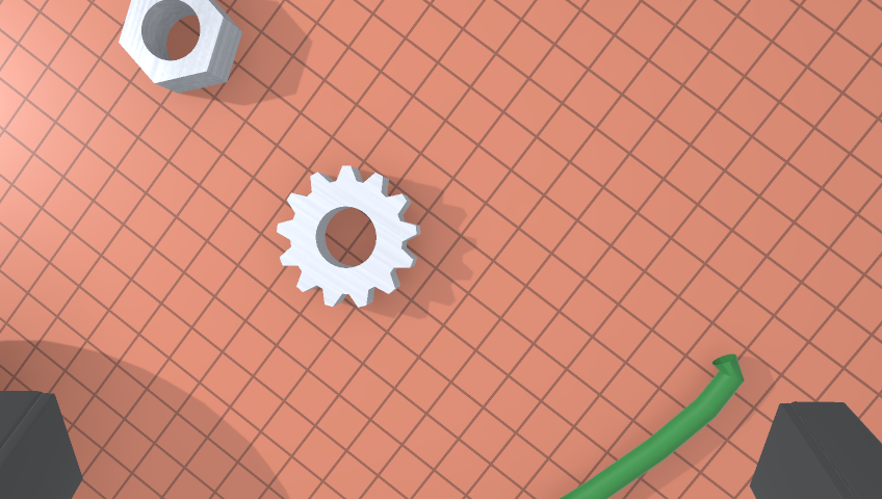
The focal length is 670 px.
Prompt: how far do the fingers have to go forward to get to the gear seen at (314,236)
I need it in centimetres. Format: JSON
Response: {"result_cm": 8.2}

Prompt: how far do the fingers have to go forward to get to the nut seen at (153,37)
I need it in centimetres. Format: JSON
Response: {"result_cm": 11.3}

Prompt: how far do the fingers have to go forward to get to the surface at (84,76)
I need it in centimetres. Format: JSON
Response: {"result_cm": 11.8}

Prompt: how far do the fingers have to go forward to get to the surface at (133,338)
I need it in centimetres. Format: JSON
Response: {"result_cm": 8.1}

Prompt: how far do the fingers have to go forward to get to the surface at (572,27)
I need it in centimetres. Format: JSON
Response: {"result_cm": 11.1}

